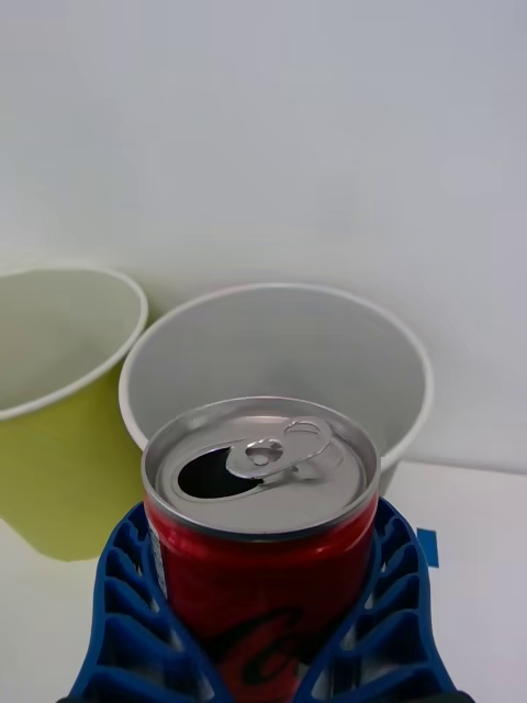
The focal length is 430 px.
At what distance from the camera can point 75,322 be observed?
0.436m

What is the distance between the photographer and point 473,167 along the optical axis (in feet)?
0.973

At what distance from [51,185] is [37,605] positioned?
38.0 centimetres

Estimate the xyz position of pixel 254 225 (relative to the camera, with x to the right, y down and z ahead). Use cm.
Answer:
(-0.4, -10.7, 35.6)

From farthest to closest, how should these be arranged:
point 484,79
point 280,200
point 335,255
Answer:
1. point 335,255
2. point 280,200
3. point 484,79

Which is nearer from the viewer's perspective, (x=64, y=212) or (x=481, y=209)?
(x=481, y=209)

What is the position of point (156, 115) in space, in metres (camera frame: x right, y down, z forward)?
(-0.075, -0.176, 0.314)

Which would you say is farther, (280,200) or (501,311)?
(501,311)

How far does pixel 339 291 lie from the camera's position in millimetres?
359

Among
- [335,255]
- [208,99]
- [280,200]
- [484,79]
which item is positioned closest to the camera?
[484,79]

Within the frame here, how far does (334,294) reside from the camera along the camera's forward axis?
35.8cm

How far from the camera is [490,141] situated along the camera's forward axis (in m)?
0.285

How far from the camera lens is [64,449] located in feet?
1.022

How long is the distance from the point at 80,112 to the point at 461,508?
0.510m

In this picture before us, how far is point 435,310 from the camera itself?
1.235 ft

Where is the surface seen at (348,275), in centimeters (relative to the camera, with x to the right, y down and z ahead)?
(7.7, -6.8, 37.0)

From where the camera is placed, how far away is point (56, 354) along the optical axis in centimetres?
45.2

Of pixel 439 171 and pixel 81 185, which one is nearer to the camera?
pixel 439 171

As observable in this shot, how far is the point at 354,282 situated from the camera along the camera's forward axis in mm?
374

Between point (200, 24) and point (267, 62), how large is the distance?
0.159 feet

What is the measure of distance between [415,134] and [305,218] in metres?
0.096

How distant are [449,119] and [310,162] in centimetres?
9.5

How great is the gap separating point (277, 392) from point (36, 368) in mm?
253
